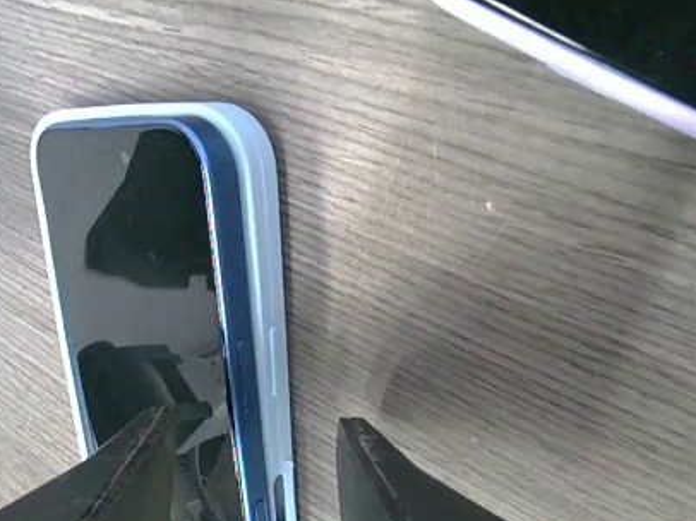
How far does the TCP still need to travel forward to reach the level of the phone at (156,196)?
That'd be 1.5 inches.
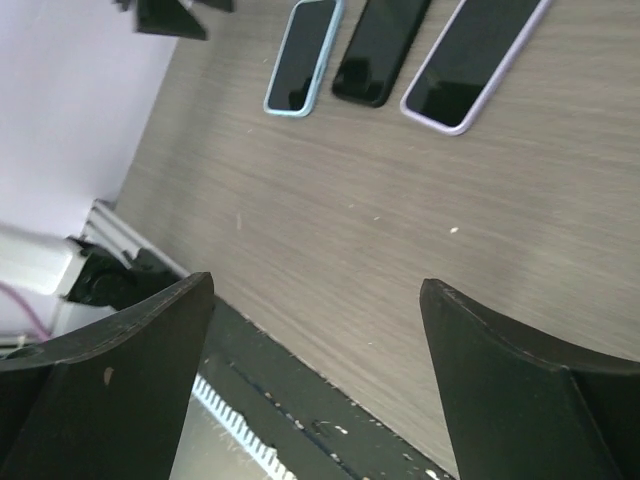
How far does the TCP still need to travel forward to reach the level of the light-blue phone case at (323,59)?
That'd be 15.1 inches.
